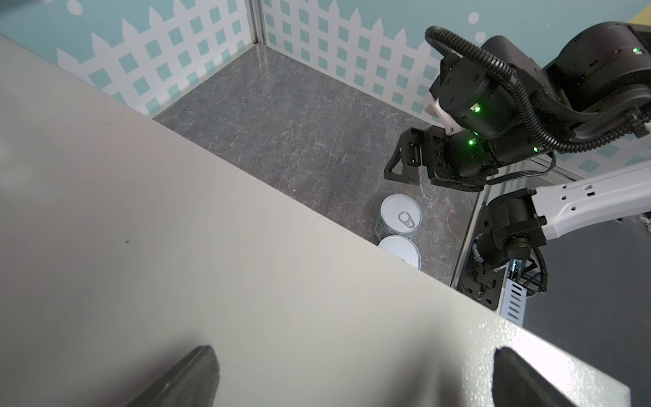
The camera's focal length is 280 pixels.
Along the viewing direction, how far away is the spot at [239, 329]?
A. 32.7 centimeters
B. 11.2 centimeters
C. 55.9 centimeters
D. 19.1 centimeters
B
which of the spot at [187, 195] and the spot at [84, 53] does the camera see from farther away
A. the spot at [84, 53]
B. the spot at [187, 195]
A
What depth does the camera see the spot at [155, 133] at?
A. 16.2 centimeters
B. 33.2 centimeters
A
What's the distance to the spot at [475, 78] from the camera position?
A. 53.6 centimeters
B. 34.4 centimeters
C. 83.4 centimeters
D. 22.1 centimeters
D
What is the distance between the spot at [155, 133] and the spot at [187, 195], measured point to point?
A. 4.5 centimeters
B. 3.1 centimeters
C. 2.1 centimeters
A
which one is more distant the spot at [504, 332] or the spot at [399, 191]
A. the spot at [504, 332]
B. the spot at [399, 191]
B
Give the 3D distance separating the spot at [475, 78] and the spot at [399, 191].
A. 75.8 centimeters
B. 36.6 centimeters
B
Tell me the distance between the spot at [504, 332] and the spot at [239, 329].
A. 11.0 centimeters
B. 25.9 centimeters
C. 39.8 centimeters
D. 16.9 centimeters
A
